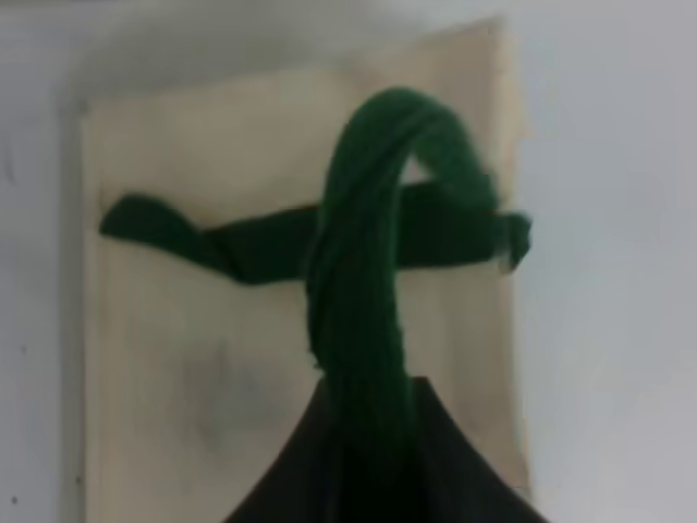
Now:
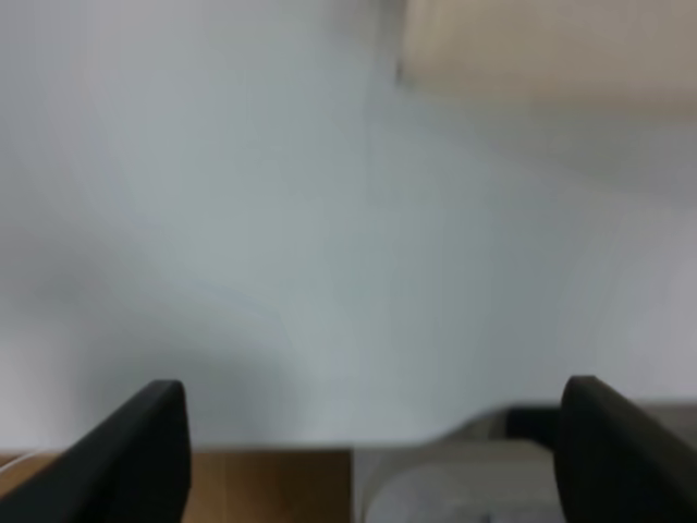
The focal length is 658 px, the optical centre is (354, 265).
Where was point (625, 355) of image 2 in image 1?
out of view
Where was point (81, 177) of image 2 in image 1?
out of view
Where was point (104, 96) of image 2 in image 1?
out of view
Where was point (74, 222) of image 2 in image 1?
out of view
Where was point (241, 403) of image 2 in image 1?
out of view
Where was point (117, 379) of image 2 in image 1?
out of view
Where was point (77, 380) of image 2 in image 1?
out of view
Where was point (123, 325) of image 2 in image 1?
out of view
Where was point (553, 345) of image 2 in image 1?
out of view
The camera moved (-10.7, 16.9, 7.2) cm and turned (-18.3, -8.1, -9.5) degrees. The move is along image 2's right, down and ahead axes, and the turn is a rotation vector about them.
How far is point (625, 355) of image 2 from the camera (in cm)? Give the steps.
In image 1: out of view, so can't triangulate
Depth by eye ≈ 41.5 cm
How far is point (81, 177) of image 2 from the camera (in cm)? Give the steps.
In image 1: out of view, so can't triangulate
Depth by eye ≈ 37.9 cm
